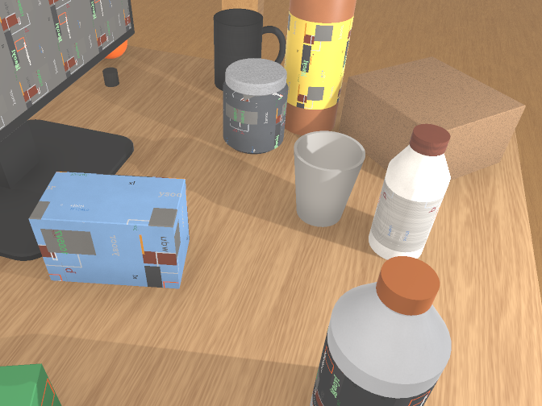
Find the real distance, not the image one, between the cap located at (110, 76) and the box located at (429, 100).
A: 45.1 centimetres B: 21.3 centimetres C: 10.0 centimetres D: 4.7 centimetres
A: 45.1 centimetres
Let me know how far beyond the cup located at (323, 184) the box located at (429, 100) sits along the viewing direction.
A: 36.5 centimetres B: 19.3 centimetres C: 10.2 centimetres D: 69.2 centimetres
C: 10.2 centimetres
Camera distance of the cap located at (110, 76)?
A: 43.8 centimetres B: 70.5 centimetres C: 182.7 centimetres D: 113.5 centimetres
B: 70.5 centimetres
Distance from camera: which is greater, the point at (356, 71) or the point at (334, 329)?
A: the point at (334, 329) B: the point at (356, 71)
B: the point at (356, 71)
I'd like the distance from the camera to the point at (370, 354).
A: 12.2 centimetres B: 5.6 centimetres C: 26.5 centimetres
C: 26.5 centimetres
